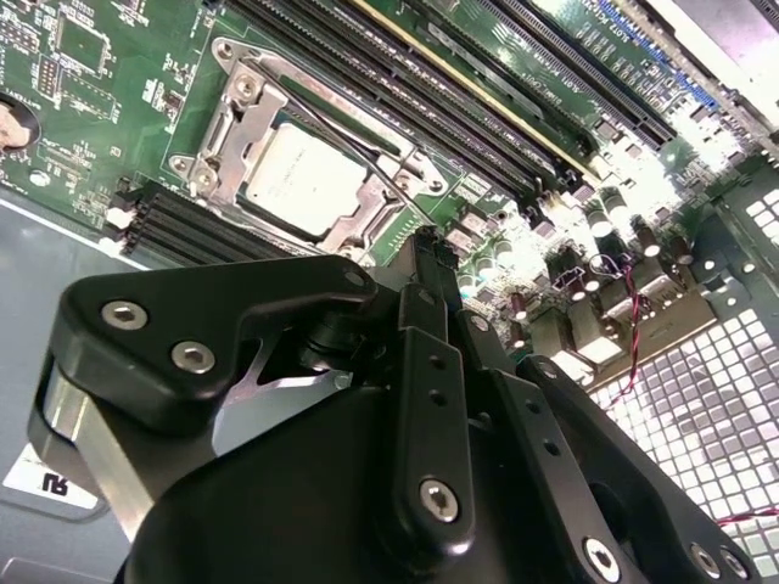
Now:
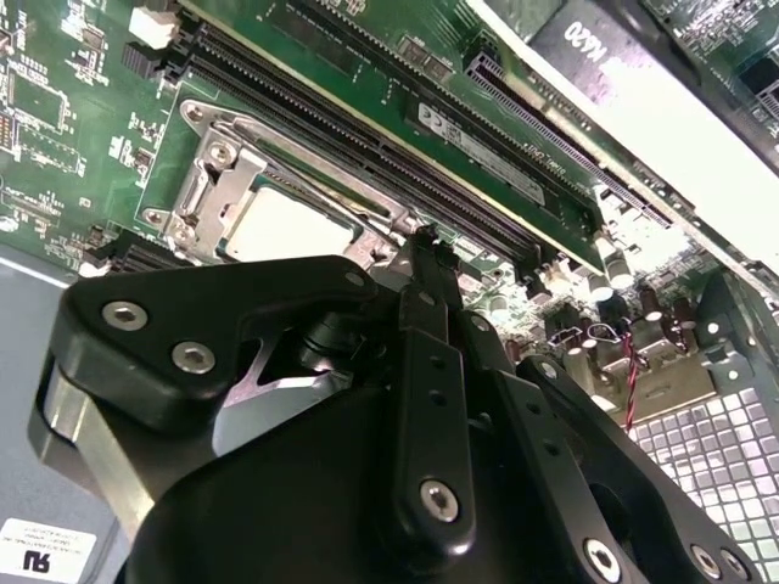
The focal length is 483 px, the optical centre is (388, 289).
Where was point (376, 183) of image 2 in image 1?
[388, 117]
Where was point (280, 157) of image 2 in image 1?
[300, 95]
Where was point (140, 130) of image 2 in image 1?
[173, 72]
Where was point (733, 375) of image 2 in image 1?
[731, 301]
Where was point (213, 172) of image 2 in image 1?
[237, 112]
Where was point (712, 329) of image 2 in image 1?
[708, 265]
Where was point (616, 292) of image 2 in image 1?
[615, 232]
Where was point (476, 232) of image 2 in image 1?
[482, 167]
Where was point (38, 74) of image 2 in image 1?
[85, 17]
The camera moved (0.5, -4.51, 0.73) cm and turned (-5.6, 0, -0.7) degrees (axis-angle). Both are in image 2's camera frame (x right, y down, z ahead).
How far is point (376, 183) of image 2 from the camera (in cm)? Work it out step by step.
Match in image 1: (388, 117)
Lens distortion: small
With the camera's turn undone = (388, 117) rotated by (5.6, 0, 0.7) degrees = (390, 62)
Shift in y = 62 - 183 = -121 px
Pixels from centre = 62 - 289 = -227 px
Depth = (focal length * move down - pixels from centre * move ahead) / shift = (483 * (-4.51) - (-227) * 0.73) / (-121) = (-2178.33 - (-165.71)) / (-121) = -2012.62 / (-121) = 16.6 cm
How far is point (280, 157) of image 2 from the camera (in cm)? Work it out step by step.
Match in image 1: (300, 95)
Lens distortion: small
With the camera's turn undone = (300, 95) rotated by (5.6, 0, 0.7) degrees = (299, 37)
Shift in y = 37 - 157 = -120 px
Pixels from centre = 37 - 289 = -252 px
Depth = (focal length * move down - pixels from centre * move ahead) / shift = (483 * (-4.51) - (-252) * 0.73) / (-120) = (-2178.33 - (-183.96)) / (-120) = -1994.37 / (-120) = 16.6 cm
